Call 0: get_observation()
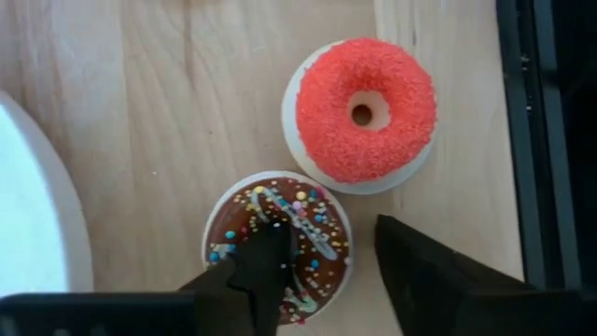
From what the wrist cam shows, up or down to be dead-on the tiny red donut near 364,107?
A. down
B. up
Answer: B.
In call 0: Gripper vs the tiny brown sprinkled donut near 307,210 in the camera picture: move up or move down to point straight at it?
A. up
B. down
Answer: A.
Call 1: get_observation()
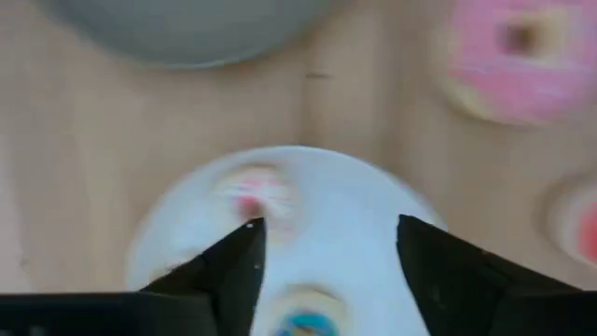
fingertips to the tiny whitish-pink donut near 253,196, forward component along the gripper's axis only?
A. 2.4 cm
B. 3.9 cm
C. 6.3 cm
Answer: C.
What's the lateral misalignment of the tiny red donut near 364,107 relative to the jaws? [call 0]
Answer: 1.0 cm to the right
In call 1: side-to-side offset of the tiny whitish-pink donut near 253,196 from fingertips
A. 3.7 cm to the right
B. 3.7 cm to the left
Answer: B.
